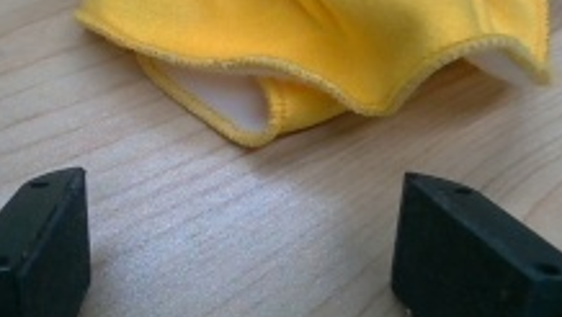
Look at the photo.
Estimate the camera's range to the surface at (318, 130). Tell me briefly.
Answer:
Maybe 0.128 m.
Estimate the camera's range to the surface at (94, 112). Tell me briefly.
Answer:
Maybe 0.122 m.
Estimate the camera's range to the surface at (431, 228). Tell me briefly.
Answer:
Maybe 0.086 m.
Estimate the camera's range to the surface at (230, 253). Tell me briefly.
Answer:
Maybe 0.109 m.
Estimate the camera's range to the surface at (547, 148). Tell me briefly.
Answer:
Maybe 0.135 m.
